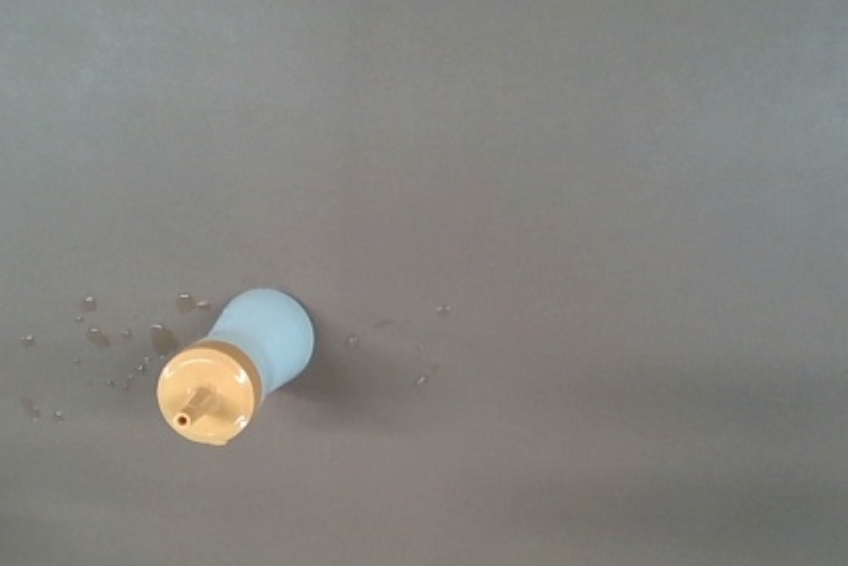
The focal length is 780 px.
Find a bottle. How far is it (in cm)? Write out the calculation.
Location: (219, 378)
Edge pixels: (206, 336), (266, 395)
Apparent size = √((266 - 206)² + (395 - 336)²) = 84 px
Actual size ≈ 4.6 cm
Distance from the camera = focal length · actual size / apparent size = 780 · 4.6 / 84 = 42.7 cm
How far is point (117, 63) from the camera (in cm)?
52.6
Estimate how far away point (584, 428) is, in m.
0.570
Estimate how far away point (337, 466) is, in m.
0.590
